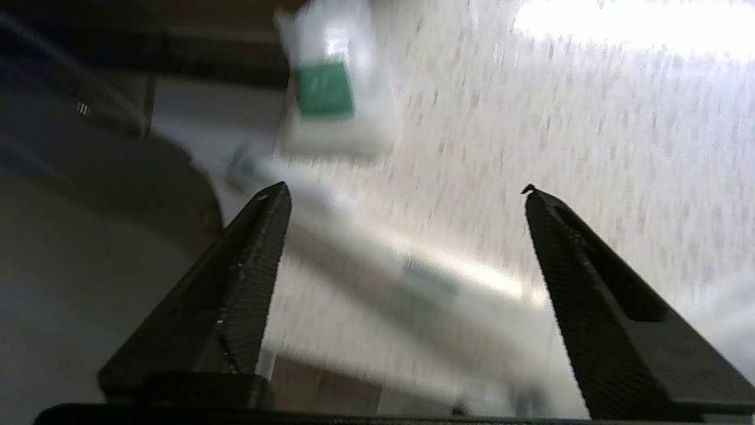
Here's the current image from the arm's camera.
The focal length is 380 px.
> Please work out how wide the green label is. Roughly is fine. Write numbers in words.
One inch.
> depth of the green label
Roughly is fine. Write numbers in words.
Seven inches.
